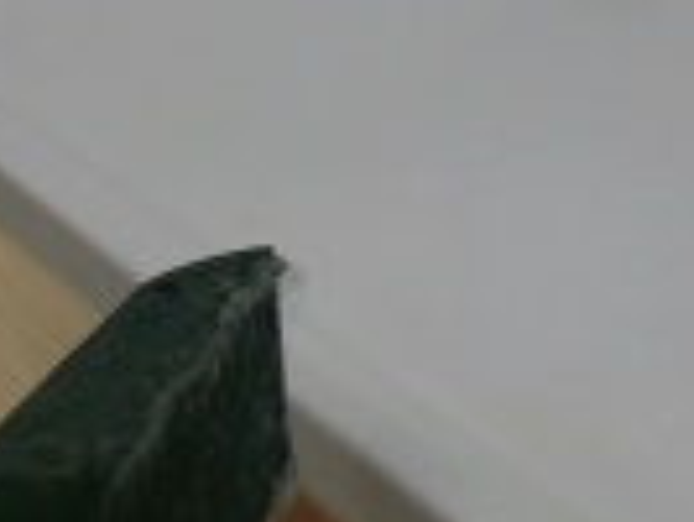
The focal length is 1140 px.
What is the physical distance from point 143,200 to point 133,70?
1.98 inches

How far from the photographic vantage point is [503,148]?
0.17 metres

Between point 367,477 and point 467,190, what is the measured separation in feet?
0.21

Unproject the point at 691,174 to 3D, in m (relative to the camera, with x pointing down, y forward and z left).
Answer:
(-0.013, 0.160, -0.050)

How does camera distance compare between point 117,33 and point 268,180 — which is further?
point 117,33

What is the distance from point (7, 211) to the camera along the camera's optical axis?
165 mm

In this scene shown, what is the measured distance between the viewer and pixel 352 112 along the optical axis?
181 millimetres

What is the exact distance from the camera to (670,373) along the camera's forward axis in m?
0.12

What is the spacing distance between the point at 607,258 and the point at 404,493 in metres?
0.05

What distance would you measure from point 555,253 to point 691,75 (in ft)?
0.20

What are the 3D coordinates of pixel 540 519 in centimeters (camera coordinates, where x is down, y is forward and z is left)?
(2.4, 10.3, -1.8)

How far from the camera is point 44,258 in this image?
159mm

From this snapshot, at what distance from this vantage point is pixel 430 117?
0.18 m

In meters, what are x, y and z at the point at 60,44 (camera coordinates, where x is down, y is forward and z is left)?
(-0.037, 0.206, 0.047)

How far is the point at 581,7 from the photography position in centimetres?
21.3

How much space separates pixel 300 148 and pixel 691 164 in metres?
0.06

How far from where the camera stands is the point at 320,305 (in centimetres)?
14.0

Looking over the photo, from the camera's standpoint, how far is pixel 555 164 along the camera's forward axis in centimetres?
16.4
